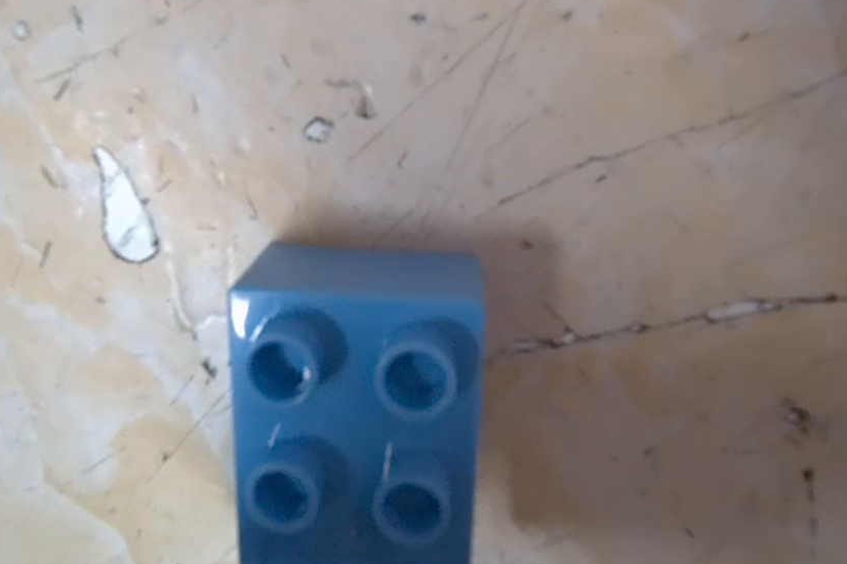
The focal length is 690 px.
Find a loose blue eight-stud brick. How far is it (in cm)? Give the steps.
Location: (355, 496)
Endpoints: (237, 495), (473, 508)
Apparent size = sqrt((473 - 237)**2 + (508 - 495)**2) = 236 px
True size ~ 3.0 cm
Depth = focal length * true size / apparent size = 690 * 3.0 / 236 = 8.8 cm
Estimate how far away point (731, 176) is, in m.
0.092
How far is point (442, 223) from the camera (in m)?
0.100
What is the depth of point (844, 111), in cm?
8.8
